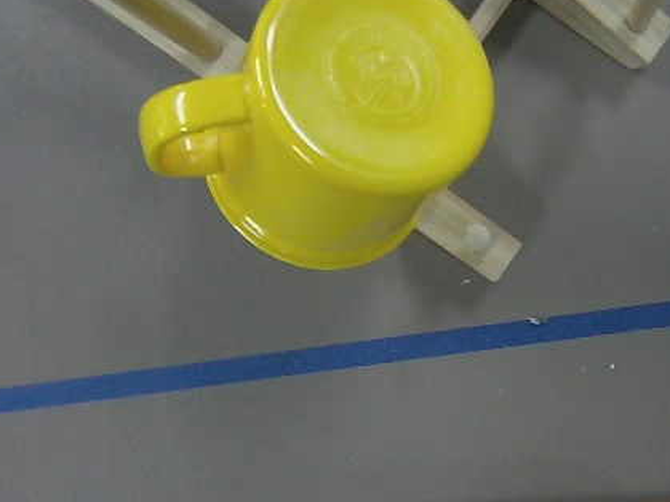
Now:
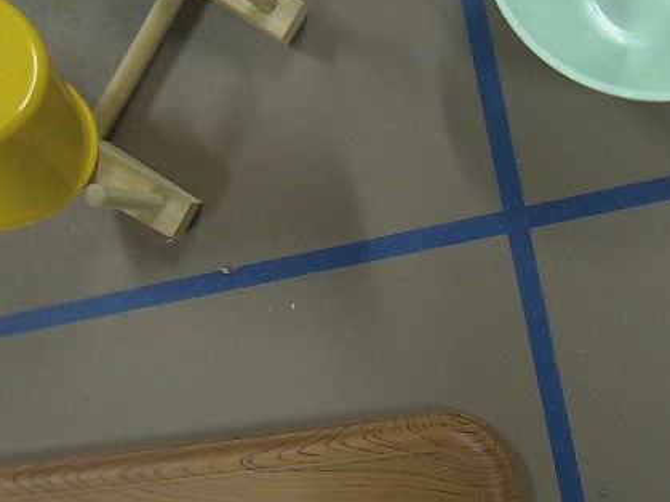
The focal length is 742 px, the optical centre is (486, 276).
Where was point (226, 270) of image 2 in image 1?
[535, 321]
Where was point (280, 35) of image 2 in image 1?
[645, 61]
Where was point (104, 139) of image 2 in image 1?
hidden
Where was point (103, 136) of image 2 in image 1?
hidden
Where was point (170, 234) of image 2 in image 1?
[493, 278]
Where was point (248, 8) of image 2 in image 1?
[617, 26]
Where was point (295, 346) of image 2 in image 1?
[612, 412]
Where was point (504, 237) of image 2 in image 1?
out of view
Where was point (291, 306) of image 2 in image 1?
[611, 366]
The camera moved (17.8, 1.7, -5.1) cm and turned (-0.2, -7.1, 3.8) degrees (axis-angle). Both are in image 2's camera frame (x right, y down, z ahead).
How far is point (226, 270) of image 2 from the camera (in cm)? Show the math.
In image 1: (535, 321)
Lens distortion: small
With the camera's turn undone = (535, 321) rotated by (0.2, 7.1, -3.8) degrees = (631, 313)
Disparity in x = 631 - 226 = 405 px
Pixels from centre = 631 - 486 = 145 px
Depth = (focal length × move right - pixels from centre × move ahead) / disparity = (742 × 17.8 - 145 × (-5.1)) / 405 = (13207.6 - (-739.5)) / 405 = 13947.1 / 405 = 34.4 cm
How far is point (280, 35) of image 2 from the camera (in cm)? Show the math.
In image 1: (645, 61)
Lens distortion: small
With the camera's turn undone = (645, 61) rotated by (0.2, 7.1, -3.8) degrees = (729, 37)
Disparity in x = 729 - 280 = 449 px
Pixels from centre = 729 - 486 = 243 px
Depth = (focal length × move right - pixels from centre × move ahead) / disparity = (742 × 17.8 - 243 × (-5.1)) / 449 = (13207.6 - (-1239.3)) / 449 = 14446.9 / 449 = 32.2 cm
